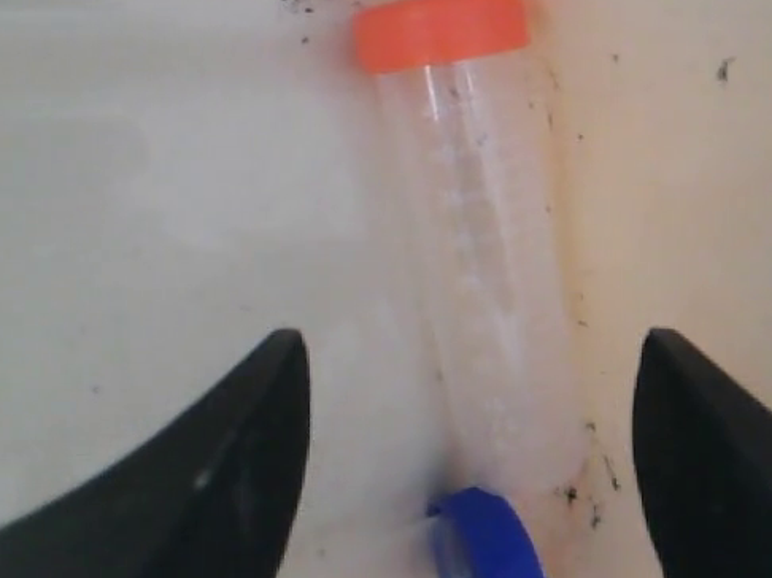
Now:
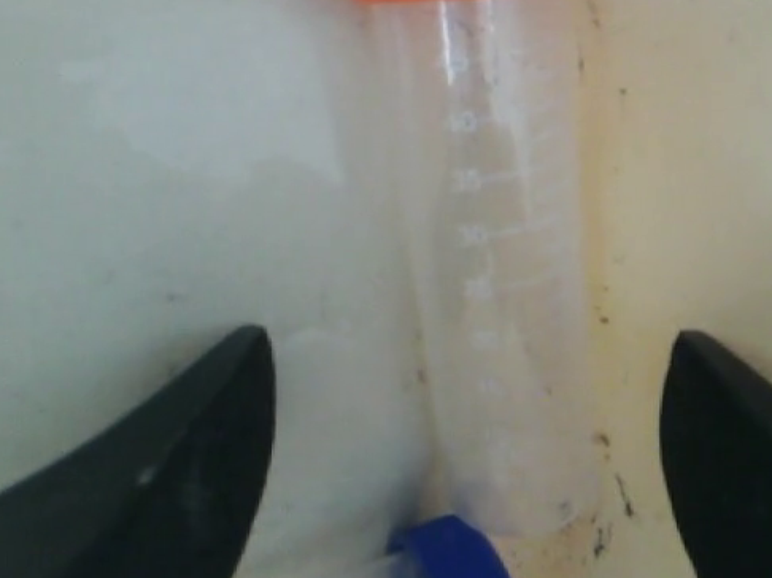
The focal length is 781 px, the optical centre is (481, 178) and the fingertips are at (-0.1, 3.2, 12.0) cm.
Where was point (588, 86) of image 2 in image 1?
[555, 134]
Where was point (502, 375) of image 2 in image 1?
[496, 361]
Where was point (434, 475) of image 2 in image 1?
[458, 458]
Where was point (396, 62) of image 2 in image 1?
[397, 115]
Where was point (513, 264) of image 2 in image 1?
[493, 264]
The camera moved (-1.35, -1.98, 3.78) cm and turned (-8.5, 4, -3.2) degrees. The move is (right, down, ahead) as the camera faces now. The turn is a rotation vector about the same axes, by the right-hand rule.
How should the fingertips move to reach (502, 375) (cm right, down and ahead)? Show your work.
In image 1: (496, 361)
Lens distortion: small
With the camera's turn undone = (496, 361) rotated by (8.5, -4, 3.2) degrees = (435, 241)
Parallax in y = 241 - 375 = -134 px
Pixels from centre = 241 - 178 = 63 px
Depth = (focal length × move down - pixels from centre × move ahead) / parallax = (781 × (-1.98) - 63 × 3.78) / (-134) = (-1546.38 - 238.14) / (-134) = -1784.52 / (-134) = 13.3 cm
Right of the camera = (x - centre x) × depth / focal length = (502 - 481) × 13.3 / 781 = 0.4 cm
Down from the camera = (y - centre y) × depth / focal length = (375 - 178) × 13.3 / 781 = 3.4 cm
From the fingertips = (right, down, depth) - fingertips = (0.4, 3.4, 13.3) - (-0.1, 3.2, 12.0) = (0.5, 0.2, 1.3) cm
Is that point where the fingertips would close? maybe
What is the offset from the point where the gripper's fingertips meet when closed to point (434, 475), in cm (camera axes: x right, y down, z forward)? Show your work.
In image 1: (458, 458)
Lens distortion: small
With the camera's turn undone = (458, 458) rotated by (8.5, -4, 3.2) degrees = (393, 331)
Parallax in y = 331 - 475 = -144 px
Pixels from centre = 331 - 178 = 153 px
Depth = (focal length × move down - pixels from centre × move ahead) / parallax = (781 × (-1.98) - 153 × 3.78) / (-144) = (-1546.38 - 578.34) / (-144) = -2124.72 / (-144) = 14.8 cm
Right of the camera = (x - centre x) × depth / focal length = (434 - 481) × 14.8 / 781 = -0.9 cm
Down from the camera = (y - centre y) × depth / focal length = (475 - 178) × 14.8 / 781 = 5.6 cm
From the fingertips = (right, down, depth) - fingertips = (-0.9, 5.6, 14.8) - (-0.1, 3.2, 12.0) = (-0.8, 2.4, 2.8) cm
Is that point where the fingertips would close? no
